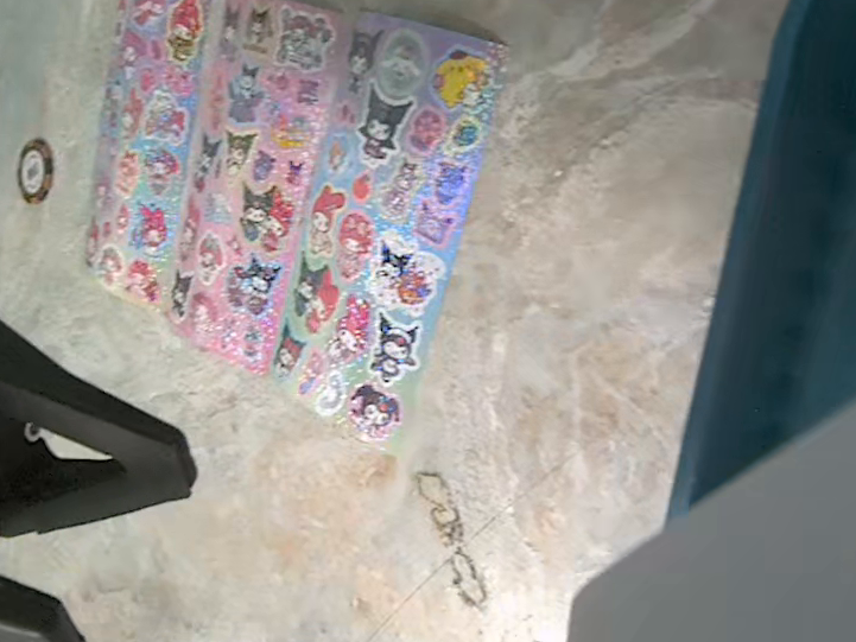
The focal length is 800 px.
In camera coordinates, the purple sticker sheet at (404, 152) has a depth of 34.0 centimetres.
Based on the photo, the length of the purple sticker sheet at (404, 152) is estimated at 16.5 centimetres.
